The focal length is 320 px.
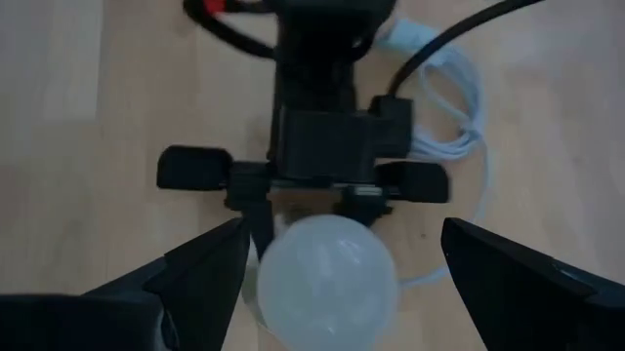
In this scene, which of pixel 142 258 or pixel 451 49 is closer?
pixel 142 258

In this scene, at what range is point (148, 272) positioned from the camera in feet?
0.221

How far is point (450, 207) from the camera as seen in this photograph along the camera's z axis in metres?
0.287

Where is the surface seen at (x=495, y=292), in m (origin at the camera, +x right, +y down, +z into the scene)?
(0.045, 0.029, 0.078)

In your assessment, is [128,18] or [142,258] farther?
[128,18]

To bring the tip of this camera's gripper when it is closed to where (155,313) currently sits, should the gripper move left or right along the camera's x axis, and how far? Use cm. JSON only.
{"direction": "left", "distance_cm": 4.0}

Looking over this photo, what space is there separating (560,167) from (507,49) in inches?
5.16

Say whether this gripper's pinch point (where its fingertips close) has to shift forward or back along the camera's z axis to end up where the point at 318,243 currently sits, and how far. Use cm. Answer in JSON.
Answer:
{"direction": "forward", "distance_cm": 2.1}

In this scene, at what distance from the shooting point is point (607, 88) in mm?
330

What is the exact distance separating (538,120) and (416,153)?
136mm

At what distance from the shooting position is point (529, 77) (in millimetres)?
322

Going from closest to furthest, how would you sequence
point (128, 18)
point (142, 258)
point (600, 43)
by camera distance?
point (142, 258) → point (128, 18) → point (600, 43)

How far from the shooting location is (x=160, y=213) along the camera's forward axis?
0.261 meters

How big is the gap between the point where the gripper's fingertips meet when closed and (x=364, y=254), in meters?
0.028

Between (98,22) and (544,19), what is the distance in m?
0.451

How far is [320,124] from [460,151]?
7.49 inches

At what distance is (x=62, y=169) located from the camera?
0.844 feet

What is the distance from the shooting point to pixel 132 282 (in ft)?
0.207

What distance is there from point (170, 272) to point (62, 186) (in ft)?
0.841

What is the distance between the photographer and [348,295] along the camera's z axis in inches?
4.98

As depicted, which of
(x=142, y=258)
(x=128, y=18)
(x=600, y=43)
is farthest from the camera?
(x=600, y=43)

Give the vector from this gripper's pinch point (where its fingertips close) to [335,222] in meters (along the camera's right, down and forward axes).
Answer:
(-0.002, 0.001, 0.027)

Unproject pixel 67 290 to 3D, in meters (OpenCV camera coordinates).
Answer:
(-0.189, 0.087, 0.240)

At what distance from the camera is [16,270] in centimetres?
23.8

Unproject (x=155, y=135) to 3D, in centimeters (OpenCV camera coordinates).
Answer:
(-13.7, -3.6, 27.1)

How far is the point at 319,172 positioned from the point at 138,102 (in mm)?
207

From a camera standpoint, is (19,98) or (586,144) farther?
(586,144)
